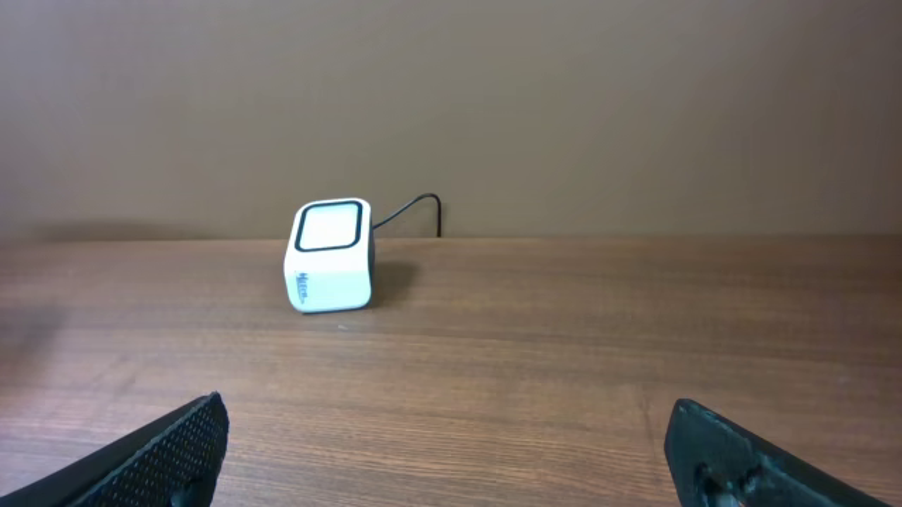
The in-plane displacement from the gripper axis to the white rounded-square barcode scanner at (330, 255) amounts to 125 millimetres left and 132 millimetres down.
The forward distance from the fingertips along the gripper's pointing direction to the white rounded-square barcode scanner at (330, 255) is 364 millimetres.
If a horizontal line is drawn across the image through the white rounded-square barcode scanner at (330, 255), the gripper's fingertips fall below it.
